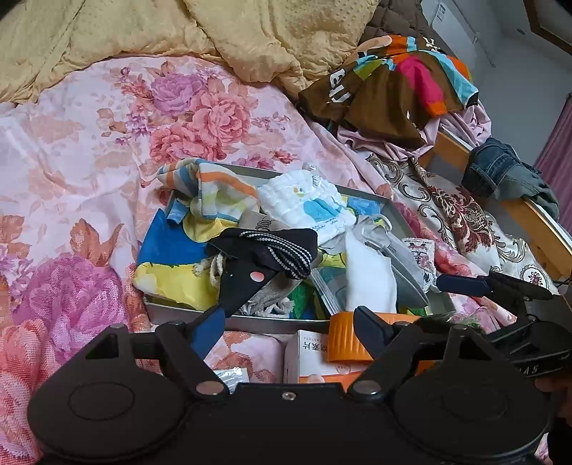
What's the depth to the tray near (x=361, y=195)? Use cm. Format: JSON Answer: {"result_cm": 45.3}
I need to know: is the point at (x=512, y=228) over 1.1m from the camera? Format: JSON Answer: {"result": false}
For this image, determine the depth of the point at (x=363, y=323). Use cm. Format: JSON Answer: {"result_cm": 12.4}
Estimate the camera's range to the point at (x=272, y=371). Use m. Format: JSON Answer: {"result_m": 0.212}
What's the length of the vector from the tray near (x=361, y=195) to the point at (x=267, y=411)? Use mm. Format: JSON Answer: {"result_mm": 441}
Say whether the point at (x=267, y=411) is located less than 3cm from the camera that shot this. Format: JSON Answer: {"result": false}
